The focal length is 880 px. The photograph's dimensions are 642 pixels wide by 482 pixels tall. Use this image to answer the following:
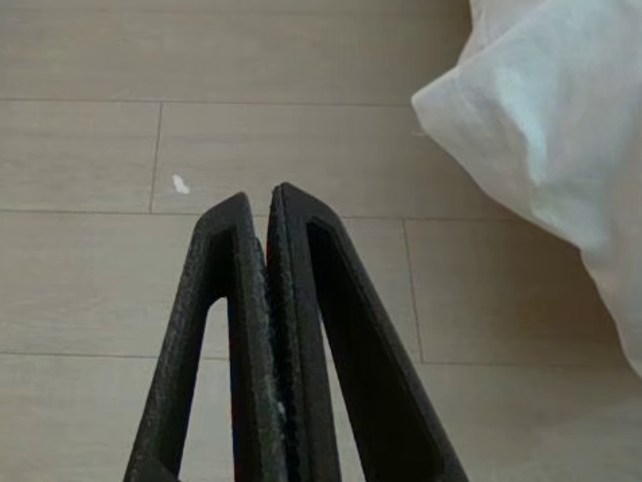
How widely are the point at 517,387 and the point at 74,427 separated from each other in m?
0.436

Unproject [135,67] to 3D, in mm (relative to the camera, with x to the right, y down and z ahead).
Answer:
(-254, -236, 1181)

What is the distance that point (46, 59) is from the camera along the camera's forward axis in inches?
46.01

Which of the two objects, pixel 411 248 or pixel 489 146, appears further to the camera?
pixel 411 248

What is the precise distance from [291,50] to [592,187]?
703 mm

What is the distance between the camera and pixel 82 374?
33.99 inches

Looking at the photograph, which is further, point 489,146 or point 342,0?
point 342,0

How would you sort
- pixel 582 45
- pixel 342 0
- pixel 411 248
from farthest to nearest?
pixel 342 0 > pixel 411 248 > pixel 582 45

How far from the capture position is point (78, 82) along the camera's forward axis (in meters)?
1.148

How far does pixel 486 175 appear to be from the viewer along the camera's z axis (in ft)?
2.160

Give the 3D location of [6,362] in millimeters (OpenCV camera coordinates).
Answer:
(-322, 125, 864)

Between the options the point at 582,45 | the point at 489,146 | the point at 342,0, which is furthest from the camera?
the point at 342,0

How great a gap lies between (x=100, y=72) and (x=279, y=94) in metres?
0.244

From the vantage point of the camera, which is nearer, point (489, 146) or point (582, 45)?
point (582, 45)

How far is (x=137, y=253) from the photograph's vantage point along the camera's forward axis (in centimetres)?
97.1

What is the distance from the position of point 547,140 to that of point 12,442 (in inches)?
21.69

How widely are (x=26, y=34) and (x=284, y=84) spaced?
373 millimetres

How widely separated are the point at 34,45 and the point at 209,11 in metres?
0.258

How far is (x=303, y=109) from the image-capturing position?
3.790ft

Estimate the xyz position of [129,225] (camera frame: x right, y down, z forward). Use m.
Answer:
(-0.221, -0.018, 0.997)

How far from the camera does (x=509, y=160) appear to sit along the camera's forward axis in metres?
0.630

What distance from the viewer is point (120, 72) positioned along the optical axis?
1170 mm

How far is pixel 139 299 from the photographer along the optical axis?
3.050 ft
